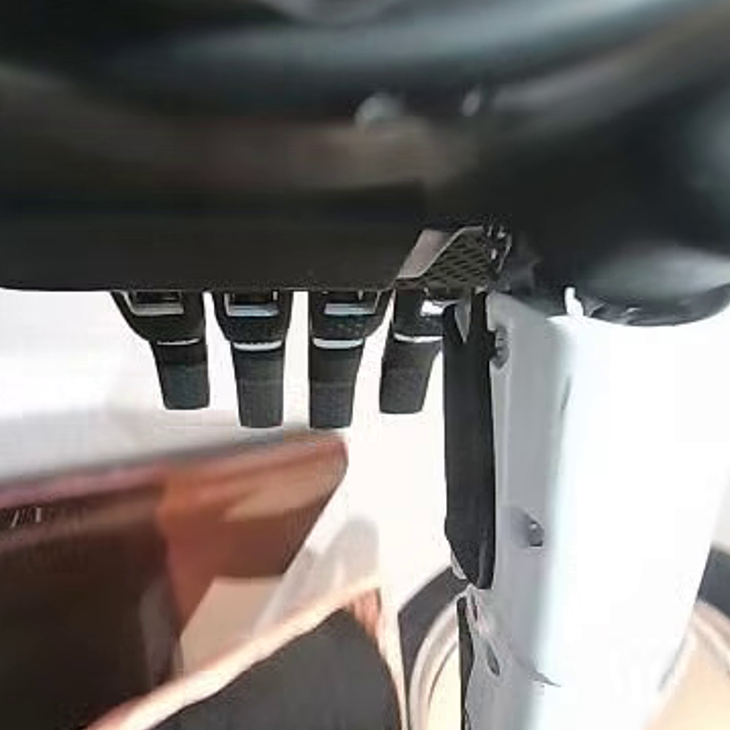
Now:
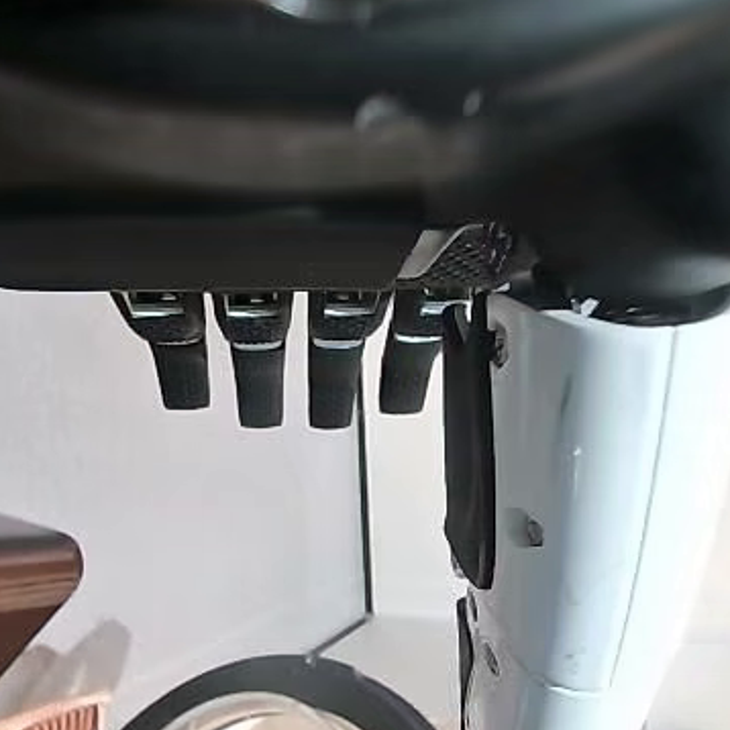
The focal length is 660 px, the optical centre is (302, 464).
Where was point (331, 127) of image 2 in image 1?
on the gripper
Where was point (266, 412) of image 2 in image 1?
on the gripper
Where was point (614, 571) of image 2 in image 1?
moved
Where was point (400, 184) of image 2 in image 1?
on the gripper
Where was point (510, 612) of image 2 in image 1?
on the gripper
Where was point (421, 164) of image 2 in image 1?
on the gripper
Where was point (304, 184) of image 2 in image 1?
on the gripper
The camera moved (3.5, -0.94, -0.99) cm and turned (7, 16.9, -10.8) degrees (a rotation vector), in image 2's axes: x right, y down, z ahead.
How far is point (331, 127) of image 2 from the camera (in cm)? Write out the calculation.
In image 1: it moves with the camera, so can't triangulate
Depth by eye ≈ 5.4 cm
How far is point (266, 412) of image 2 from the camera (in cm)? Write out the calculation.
In image 1: it moves with the camera, so can't triangulate
Depth by eye ≈ 17.4 cm
